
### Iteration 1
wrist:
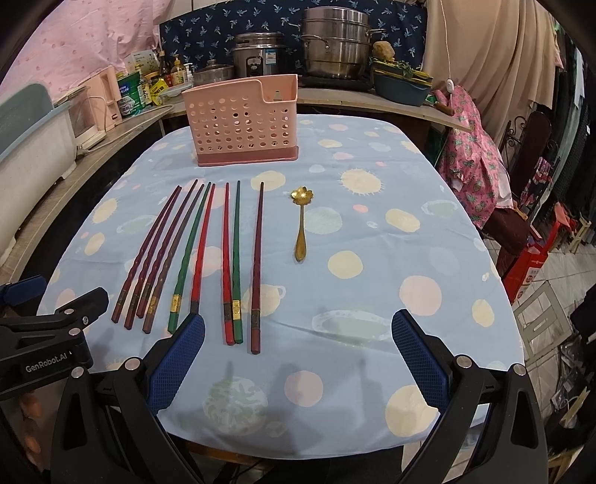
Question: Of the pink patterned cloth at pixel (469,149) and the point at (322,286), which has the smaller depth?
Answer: The point at (322,286).


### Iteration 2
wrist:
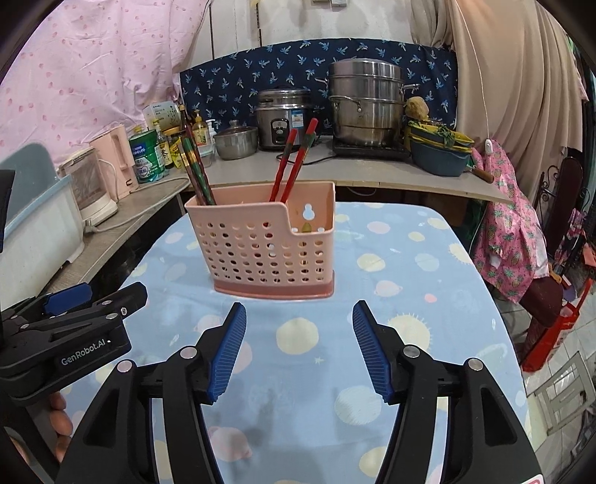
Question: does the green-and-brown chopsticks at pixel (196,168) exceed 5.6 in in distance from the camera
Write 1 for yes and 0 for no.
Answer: 1

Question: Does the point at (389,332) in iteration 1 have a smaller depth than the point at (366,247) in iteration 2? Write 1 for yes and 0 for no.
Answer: 1

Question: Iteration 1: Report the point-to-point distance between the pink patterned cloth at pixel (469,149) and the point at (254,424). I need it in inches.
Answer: About 41.0 in.

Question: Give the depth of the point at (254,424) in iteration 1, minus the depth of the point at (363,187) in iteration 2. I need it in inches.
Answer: -18.3 in.

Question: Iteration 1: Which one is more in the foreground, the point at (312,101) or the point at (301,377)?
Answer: The point at (301,377).

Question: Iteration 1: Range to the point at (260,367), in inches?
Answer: About 6.6 in.

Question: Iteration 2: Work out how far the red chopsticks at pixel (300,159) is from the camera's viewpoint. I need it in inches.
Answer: About 10.1 in.

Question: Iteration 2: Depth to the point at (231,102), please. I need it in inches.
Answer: About 39.7 in.

